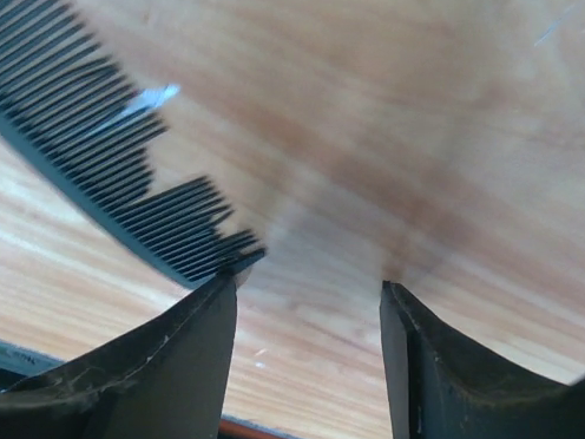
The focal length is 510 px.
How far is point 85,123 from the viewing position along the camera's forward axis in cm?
12.2

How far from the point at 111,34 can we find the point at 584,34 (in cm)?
9.6

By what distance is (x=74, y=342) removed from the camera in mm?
181

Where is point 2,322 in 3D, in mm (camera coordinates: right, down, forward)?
(-98, 35, 176)

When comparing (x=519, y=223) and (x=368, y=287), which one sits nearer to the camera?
(x=519, y=223)

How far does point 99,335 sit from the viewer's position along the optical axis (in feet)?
0.580

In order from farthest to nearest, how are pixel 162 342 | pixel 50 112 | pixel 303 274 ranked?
pixel 303 274 → pixel 50 112 → pixel 162 342

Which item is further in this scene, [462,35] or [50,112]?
[50,112]

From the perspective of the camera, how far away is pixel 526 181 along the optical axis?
0.396ft

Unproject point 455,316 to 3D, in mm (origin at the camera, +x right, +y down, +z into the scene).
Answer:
(51, 31, 155)

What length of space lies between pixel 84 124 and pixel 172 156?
0.021 meters

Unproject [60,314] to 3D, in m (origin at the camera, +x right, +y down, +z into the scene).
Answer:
(-0.076, 0.031, 0.171)

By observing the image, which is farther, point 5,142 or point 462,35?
point 5,142

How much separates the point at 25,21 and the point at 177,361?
76 mm

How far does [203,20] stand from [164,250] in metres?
0.068

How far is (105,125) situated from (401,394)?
3.55 inches

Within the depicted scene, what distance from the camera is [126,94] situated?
11.6 centimetres

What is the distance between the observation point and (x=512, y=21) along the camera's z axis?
9.7 cm

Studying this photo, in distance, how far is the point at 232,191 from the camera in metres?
0.131

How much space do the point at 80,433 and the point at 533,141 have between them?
10.6cm

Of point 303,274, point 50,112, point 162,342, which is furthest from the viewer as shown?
point 303,274

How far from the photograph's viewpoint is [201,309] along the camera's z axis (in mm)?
117

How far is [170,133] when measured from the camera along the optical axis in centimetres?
12.2
